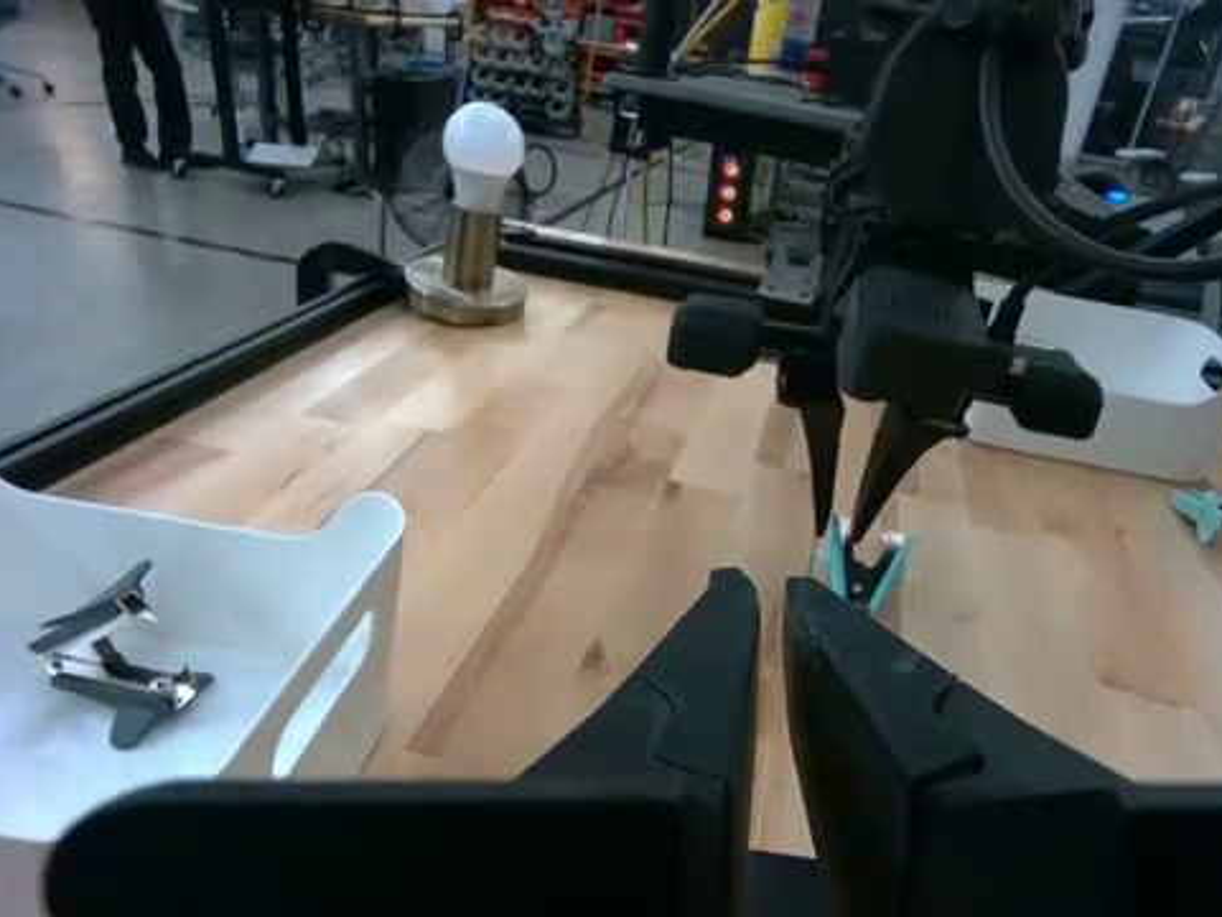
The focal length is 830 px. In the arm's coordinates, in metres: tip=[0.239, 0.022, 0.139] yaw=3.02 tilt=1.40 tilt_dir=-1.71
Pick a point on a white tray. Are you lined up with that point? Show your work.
White tray: at (1, 762)
Where the gripper would land, going straight down: below the picture
Error right in the picture: about -0.222 m
Error up in the picture: about 0.101 m
Picture right, in the arm's axes = (cos(yaw), sin(yaw)) = (cos(3.02), sin(3.02)) = (-0.993, 0.121)
Picture up, in the arm's axes = (-sin(yaw), cos(yaw)) = (-0.121, -0.993)
Move = error right * picture right + error up * picture up = -0.222 * (-0.993, 0.121) + 0.101 * (-0.121, -0.993) = (0.208, -0.127) m
New position = tip + move = (0.239, 0.022) + (0.208, -0.127) = (0.447, -0.105) m
Length of the move = sqrt(0.208^2 + (-0.127)^2) = 0.244 m
Lined up (within 0.02 m)? 0.244 >= 0.02, so no
